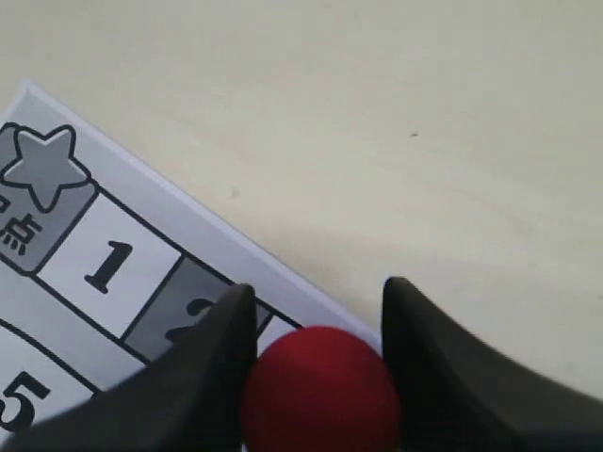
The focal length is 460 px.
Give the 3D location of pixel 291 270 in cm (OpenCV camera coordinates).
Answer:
(-0.4, 2.8, 20.2)

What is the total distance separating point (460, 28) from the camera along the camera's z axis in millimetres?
215

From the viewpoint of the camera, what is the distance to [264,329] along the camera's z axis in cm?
19.9

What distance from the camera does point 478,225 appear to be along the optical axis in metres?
0.20

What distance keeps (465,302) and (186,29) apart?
17.5cm

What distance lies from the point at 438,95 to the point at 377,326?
0.11 metres

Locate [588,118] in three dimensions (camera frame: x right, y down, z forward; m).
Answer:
(0.129, -0.040, 0.211)

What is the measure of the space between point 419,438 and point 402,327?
2.1 centimetres

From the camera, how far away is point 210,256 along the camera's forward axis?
7.97 inches

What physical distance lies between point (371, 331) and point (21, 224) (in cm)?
15.9

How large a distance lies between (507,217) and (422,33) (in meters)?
0.09

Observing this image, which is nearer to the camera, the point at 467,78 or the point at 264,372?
the point at 264,372

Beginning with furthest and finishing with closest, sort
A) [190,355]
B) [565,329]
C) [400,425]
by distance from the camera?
[565,329]
[400,425]
[190,355]

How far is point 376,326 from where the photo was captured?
0.653 feet

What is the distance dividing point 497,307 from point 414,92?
101mm

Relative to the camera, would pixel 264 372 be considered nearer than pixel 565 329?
Yes

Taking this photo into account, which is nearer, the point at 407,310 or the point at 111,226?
the point at 407,310

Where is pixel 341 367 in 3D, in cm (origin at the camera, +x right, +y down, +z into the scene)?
(0.8, 3.3, 9.7)

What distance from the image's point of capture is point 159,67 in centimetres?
21.2

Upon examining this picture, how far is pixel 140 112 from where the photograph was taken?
210 millimetres

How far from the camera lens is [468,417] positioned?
62 mm

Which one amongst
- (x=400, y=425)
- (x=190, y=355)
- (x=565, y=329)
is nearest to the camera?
(x=190, y=355)

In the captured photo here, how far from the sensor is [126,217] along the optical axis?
204 millimetres
